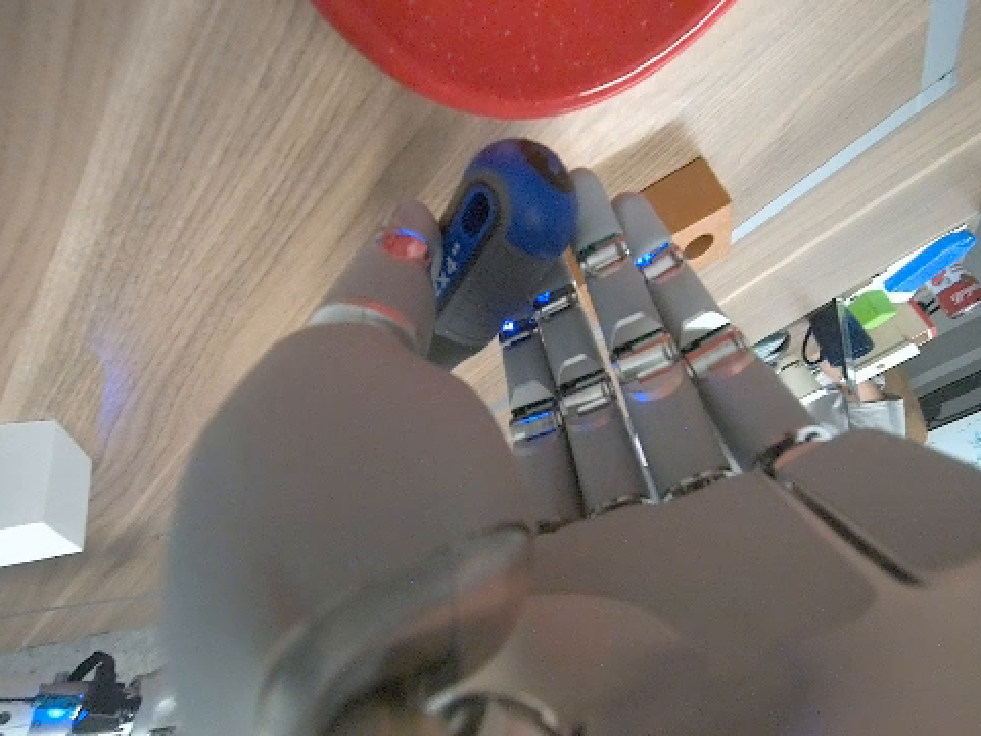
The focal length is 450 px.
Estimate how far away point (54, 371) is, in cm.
26.3
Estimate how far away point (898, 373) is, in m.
1.504
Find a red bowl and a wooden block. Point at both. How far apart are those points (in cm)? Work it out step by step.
Red bowl: pixel (505, 58), depth ≈ 15.7 cm
Wooden block: pixel (687, 195), depth ≈ 27.6 cm
Gap across the image ≈ 10.9 cm
Depth gap = 27.6 − 15.7 = 11.9 cm
Distance = √(gap across the image² + depth gap²) = √(10.9² + 11.9²) = 16.1 cm
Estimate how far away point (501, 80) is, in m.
0.154
